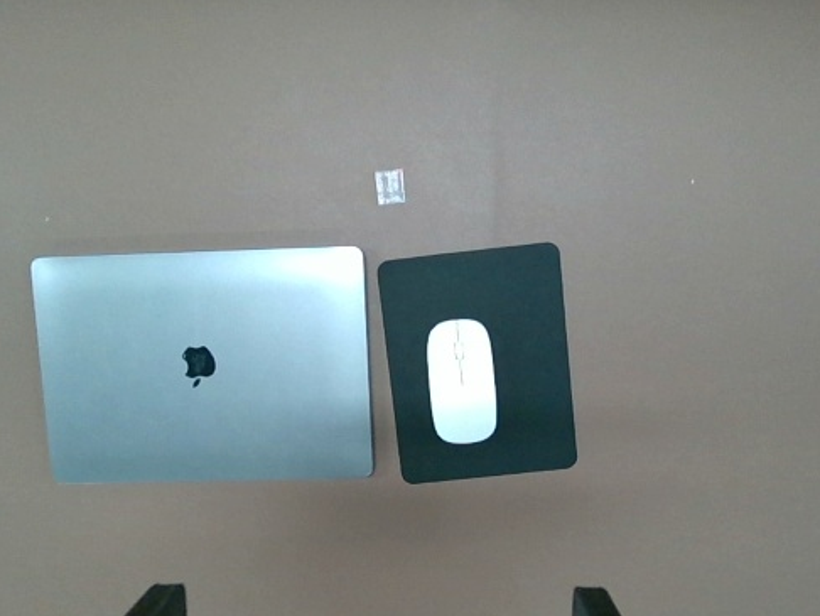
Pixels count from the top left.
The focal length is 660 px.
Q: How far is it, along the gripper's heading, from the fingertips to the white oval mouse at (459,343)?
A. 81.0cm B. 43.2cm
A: B. 43.2cm
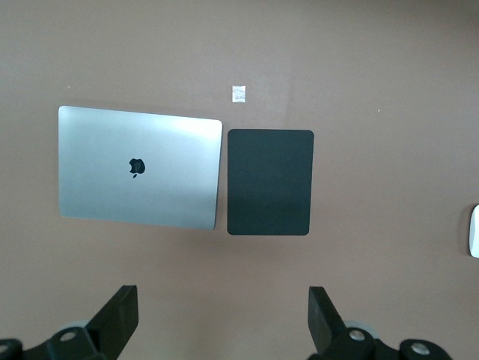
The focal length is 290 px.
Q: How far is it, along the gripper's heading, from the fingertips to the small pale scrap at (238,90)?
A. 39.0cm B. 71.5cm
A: A. 39.0cm
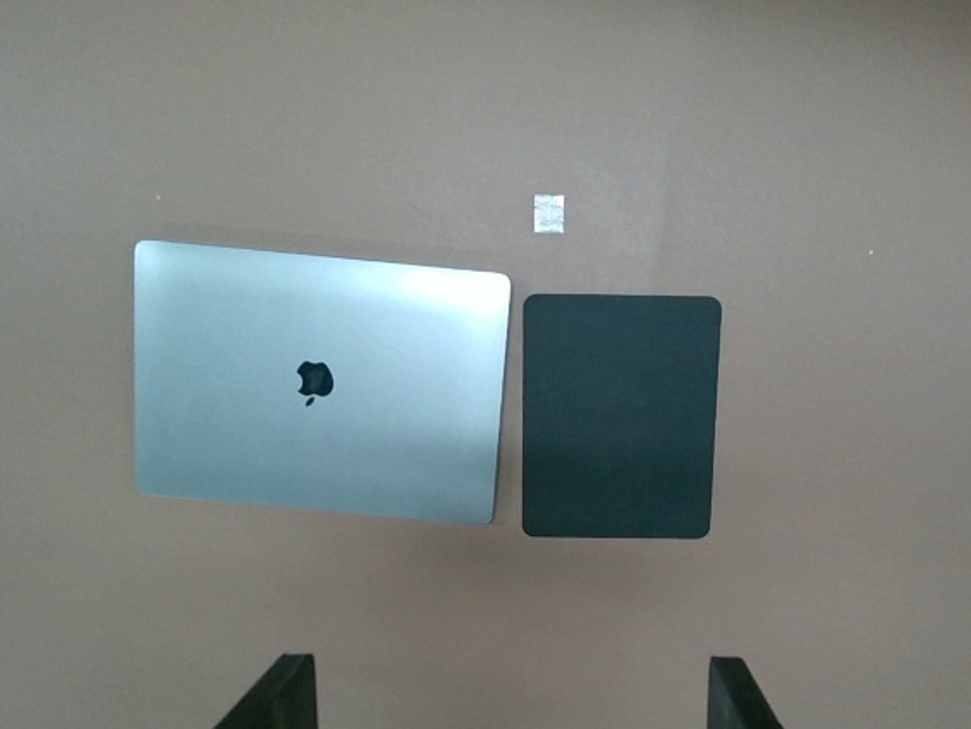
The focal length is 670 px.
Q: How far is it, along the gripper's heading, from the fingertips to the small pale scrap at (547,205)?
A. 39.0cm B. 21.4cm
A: A. 39.0cm
